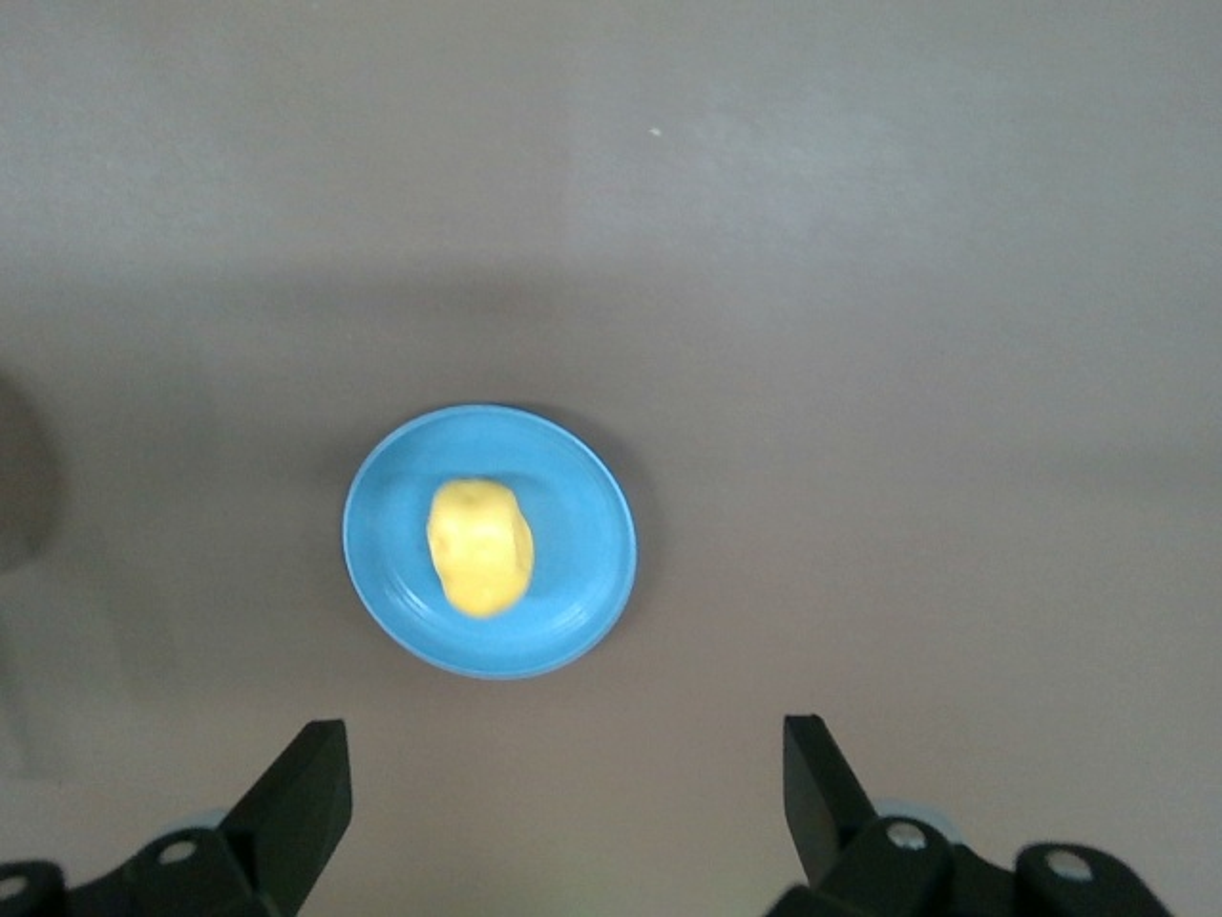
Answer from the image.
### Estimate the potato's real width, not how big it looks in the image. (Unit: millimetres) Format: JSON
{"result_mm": 63}

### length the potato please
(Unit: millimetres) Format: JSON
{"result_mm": 89}

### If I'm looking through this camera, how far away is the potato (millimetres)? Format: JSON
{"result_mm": 458}

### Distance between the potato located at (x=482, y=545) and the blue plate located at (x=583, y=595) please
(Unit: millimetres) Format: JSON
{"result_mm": 90}

